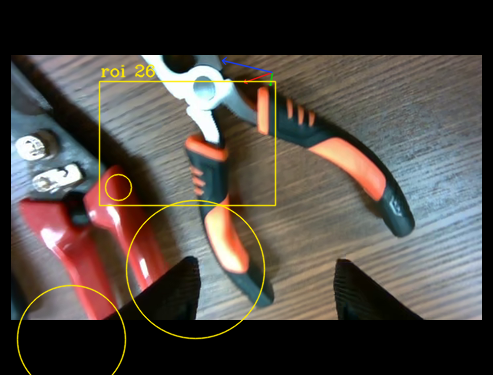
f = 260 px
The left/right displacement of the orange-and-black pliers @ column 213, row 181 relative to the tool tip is 2 centimetres to the left.
